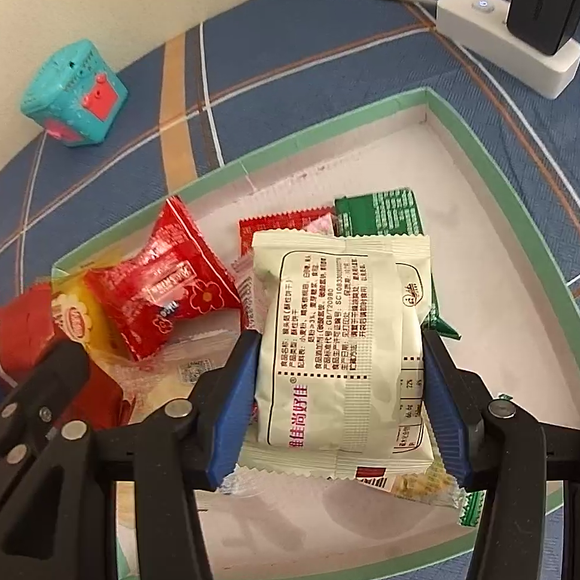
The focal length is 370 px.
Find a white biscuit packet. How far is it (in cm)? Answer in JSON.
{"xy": [340, 358], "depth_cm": 10.5}
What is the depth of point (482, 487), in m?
0.06
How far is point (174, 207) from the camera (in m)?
0.19
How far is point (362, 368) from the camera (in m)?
0.10
